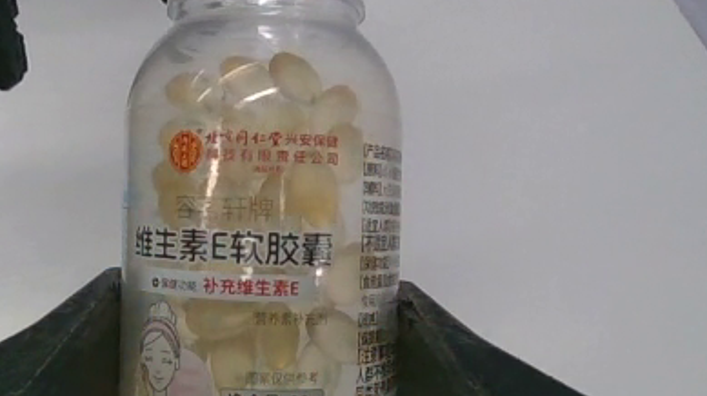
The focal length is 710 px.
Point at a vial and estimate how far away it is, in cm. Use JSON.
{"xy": [258, 331], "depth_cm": 10.8}
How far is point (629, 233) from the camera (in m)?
0.502
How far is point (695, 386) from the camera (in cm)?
46.0
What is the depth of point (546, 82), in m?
0.549
